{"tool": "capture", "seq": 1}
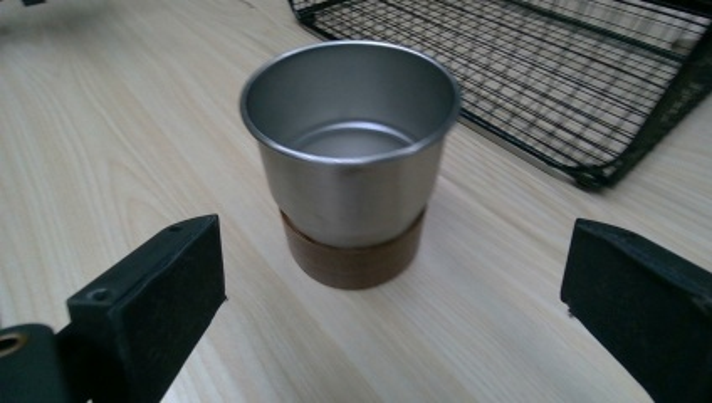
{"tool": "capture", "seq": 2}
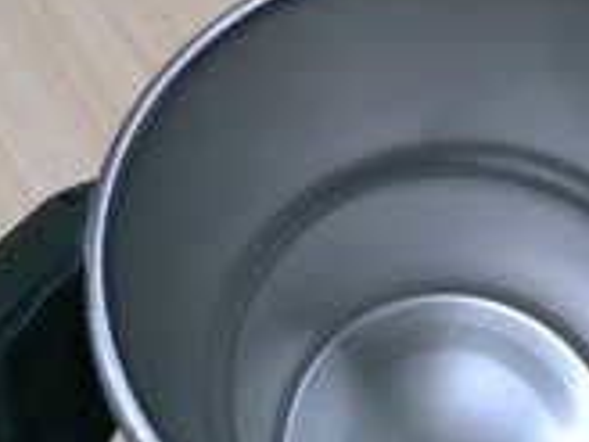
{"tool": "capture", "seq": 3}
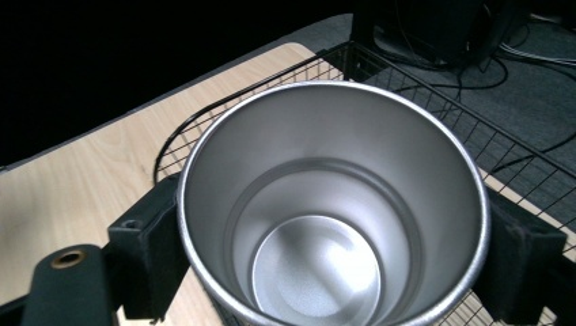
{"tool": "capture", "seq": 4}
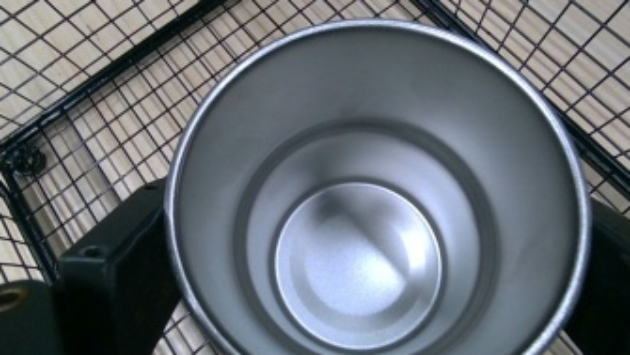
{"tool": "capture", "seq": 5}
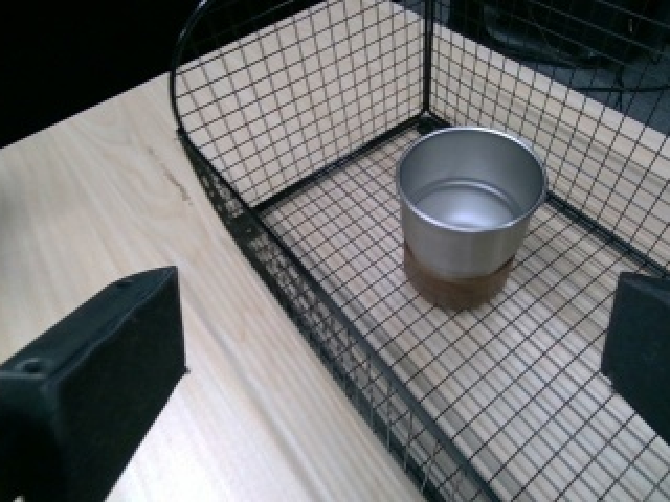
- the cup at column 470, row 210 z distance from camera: 28.2 centimetres
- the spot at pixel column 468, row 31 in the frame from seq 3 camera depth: 129.6 centimetres
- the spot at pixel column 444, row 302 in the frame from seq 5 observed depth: 28.4 centimetres
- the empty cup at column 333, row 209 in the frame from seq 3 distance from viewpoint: 11.9 centimetres
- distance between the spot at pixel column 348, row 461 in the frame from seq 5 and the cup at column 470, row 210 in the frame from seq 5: 16.4 centimetres
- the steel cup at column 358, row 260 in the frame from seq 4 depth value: 10.9 centimetres
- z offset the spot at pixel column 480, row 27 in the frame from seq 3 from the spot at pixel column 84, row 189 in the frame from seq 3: 99.8 centimetres
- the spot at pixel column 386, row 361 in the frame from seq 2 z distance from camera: 11.8 centimetres
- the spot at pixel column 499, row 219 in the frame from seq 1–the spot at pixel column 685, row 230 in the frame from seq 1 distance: 9.7 centimetres
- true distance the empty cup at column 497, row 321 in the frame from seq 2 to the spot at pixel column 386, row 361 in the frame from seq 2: 1.8 centimetres
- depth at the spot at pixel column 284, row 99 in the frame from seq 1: 16.1 centimetres
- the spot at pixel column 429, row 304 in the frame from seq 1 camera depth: 16.5 centimetres
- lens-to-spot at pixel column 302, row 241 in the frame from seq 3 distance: 11.6 centimetres
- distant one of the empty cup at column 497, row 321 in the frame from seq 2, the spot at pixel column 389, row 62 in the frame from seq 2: the empty cup at column 497, row 321 in the frame from seq 2
